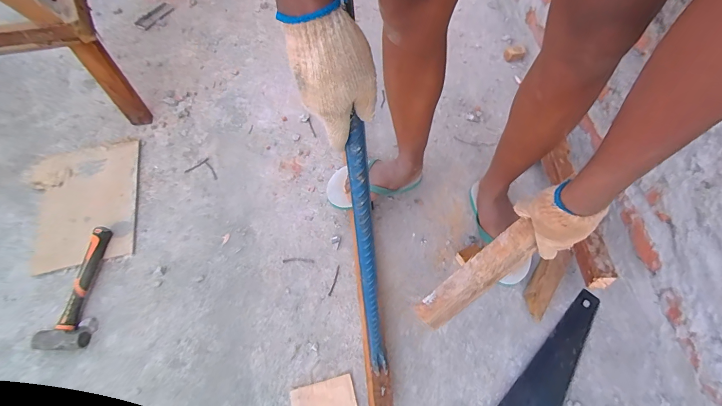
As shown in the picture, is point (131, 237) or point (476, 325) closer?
point (476, 325)

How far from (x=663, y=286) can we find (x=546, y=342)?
0.235m

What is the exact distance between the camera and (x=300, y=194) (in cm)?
93.2

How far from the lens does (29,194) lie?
3.319ft

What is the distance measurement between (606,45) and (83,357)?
3.536ft

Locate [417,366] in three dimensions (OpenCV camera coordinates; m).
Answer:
(0.120, 0.346, 0.732)

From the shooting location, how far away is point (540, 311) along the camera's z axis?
733 mm

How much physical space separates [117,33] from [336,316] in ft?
4.339

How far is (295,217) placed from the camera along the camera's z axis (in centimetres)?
89.8

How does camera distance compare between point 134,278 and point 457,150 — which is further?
point 457,150

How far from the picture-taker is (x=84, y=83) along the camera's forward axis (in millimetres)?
1251

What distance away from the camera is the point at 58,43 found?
79.1 cm

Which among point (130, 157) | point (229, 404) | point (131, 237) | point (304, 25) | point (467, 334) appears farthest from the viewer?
point (130, 157)

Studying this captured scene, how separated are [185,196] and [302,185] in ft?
1.065

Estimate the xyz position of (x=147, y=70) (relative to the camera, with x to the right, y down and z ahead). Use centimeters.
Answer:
(-74.9, -46.4, 121.4)

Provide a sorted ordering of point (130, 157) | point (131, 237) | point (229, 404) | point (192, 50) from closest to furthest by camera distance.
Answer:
point (229, 404) → point (131, 237) → point (130, 157) → point (192, 50)

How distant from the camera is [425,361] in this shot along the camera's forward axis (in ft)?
2.414

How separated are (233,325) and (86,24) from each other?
77.7 cm

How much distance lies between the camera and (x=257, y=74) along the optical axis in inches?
45.82

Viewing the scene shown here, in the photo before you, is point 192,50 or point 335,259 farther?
point 192,50

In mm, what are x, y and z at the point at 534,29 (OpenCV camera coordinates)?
(534, -534, 1063)

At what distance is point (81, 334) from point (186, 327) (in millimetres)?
216

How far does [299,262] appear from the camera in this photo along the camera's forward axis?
82.9 centimetres
